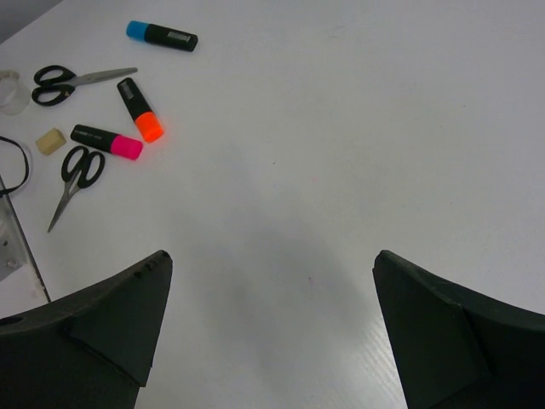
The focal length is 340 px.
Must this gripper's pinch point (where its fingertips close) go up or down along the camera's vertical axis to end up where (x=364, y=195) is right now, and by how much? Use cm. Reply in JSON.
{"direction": "up", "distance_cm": 3.5}

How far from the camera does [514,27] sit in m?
0.38

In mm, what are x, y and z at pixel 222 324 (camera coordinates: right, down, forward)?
(-56, 121, 344)

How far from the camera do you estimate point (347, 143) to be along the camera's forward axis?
37.6 cm

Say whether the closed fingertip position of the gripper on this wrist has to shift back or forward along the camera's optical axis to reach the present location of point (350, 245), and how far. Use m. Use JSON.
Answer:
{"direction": "forward", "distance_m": 0.196}

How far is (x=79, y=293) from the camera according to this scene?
97 millimetres

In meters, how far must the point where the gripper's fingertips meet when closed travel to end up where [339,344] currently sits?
0.21

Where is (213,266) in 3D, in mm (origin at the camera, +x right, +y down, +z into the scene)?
(-69, 64, 363)

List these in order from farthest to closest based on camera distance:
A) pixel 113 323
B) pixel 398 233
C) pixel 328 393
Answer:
1. pixel 398 233
2. pixel 328 393
3. pixel 113 323

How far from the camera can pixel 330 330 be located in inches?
12.79

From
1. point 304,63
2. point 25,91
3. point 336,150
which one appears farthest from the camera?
point 25,91

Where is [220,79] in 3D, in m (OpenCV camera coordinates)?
(-0.073, -0.164, 0.430)

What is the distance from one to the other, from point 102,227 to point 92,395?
35.5 centimetres

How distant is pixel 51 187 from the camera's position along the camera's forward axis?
0.43m

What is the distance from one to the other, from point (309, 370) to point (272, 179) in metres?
0.20

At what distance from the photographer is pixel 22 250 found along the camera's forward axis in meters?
0.41

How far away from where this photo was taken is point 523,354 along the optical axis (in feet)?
0.20

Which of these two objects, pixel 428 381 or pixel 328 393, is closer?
pixel 428 381

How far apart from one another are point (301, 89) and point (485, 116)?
8.14 inches

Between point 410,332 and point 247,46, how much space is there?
42.1 cm

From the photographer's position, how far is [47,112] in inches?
18.35

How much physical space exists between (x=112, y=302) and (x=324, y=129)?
0.33m

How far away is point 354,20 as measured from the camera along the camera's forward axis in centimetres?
42.0

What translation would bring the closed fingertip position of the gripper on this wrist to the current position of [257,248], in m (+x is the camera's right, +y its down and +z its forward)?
(-0.019, 0.021, 0.211)

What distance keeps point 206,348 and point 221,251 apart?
0.10 m

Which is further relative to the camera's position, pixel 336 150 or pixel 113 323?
pixel 336 150

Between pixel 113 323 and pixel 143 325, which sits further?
pixel 143 325
